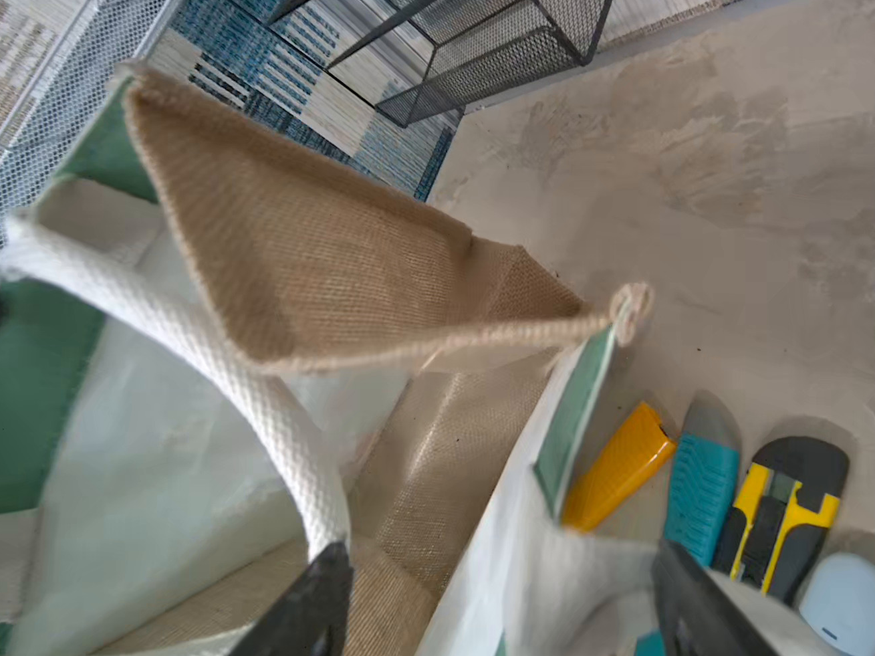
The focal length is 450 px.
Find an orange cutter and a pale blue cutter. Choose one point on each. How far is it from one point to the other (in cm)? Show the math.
Orange cutter: at (617, 469), depth ≈ 29.2 cm
Pale blue cutter: at (847, 605), depth ≈ 19.0 cm
Offset in the image plane ≈ 7.5 cm
Depth offset = 29.2 − 19.0 = 10.2 cm
Total distance = √(offset in the image plane² + depth offset²) = √(7.5² + 10.2²) = 12.7 cm
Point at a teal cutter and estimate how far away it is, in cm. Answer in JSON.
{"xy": [701, 495], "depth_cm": 24.8}
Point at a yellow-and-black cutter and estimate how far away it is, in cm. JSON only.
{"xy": [786, 507], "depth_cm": 21.7}
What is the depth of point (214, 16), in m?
0.556
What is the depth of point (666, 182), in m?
0.365
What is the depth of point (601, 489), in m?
0.295
